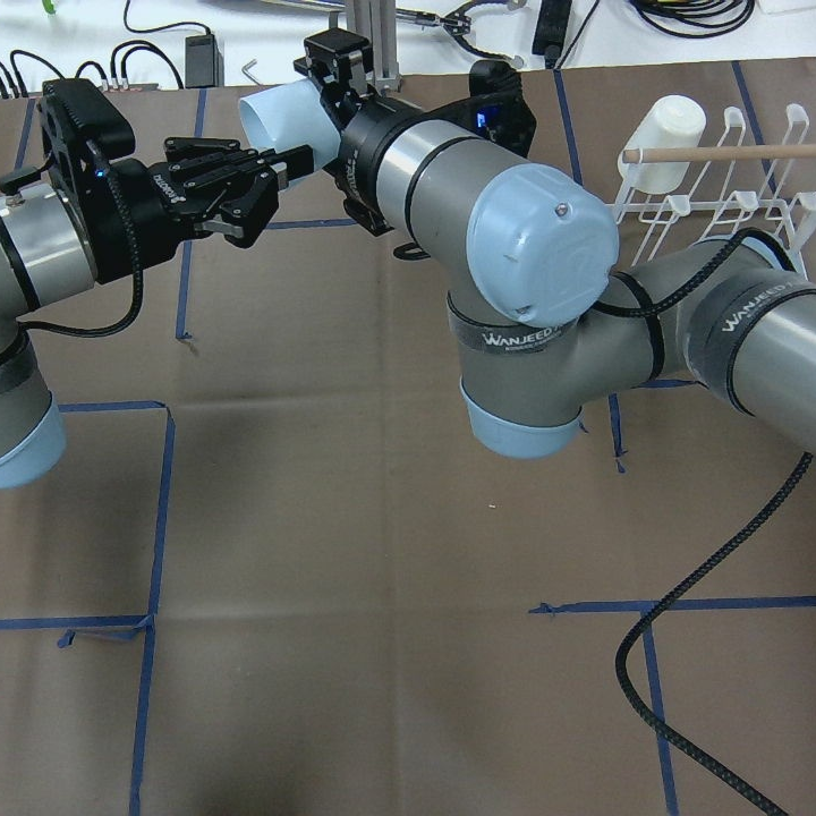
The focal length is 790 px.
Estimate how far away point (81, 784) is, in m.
0.739
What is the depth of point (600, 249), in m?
0.412
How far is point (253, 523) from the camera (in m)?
0.832
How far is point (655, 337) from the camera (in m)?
0.487
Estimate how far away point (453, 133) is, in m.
0.473
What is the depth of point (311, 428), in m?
0.872
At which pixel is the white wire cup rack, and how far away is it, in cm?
(799, 168), 98.3 cm
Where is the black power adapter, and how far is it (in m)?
(204, 62), 1.201 m
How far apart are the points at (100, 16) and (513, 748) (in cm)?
123.5
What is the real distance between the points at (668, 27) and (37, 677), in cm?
122.5
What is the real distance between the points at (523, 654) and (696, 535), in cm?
21.8
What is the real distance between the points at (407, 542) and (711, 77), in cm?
74.3
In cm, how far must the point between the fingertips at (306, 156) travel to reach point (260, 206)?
8.2
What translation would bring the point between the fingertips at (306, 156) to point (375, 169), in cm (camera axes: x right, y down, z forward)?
5.3, 4.0, -9.9
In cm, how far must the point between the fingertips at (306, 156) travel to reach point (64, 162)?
19.0
